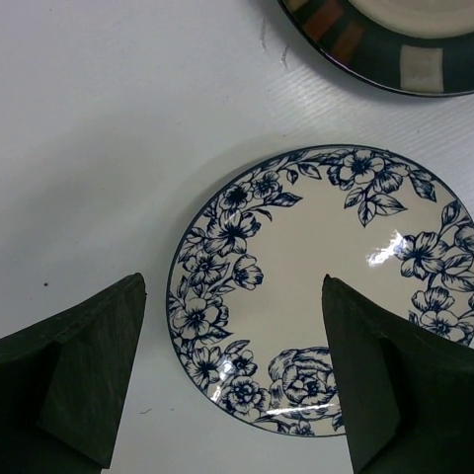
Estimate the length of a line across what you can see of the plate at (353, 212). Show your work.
Actual size: about 21.1 cm
Opposite edges: (189, 375), (450, 190)
Size in pixels = sqrt((450 - 189)^2 + (375 - 190)^2) = 320 px
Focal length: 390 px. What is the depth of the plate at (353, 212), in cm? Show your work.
Distance from the camera = focal length * actual size / size in pixels = 390 * 21.1 / 320 = 25.7 cm
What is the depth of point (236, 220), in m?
0.251
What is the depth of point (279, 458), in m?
0.326
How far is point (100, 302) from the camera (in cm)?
11.4
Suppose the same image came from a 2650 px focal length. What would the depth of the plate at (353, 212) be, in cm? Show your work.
Distance from the camera = focal length * actual size / size in pixels = 2650 * 21.1 / 320 = 174.7 cm
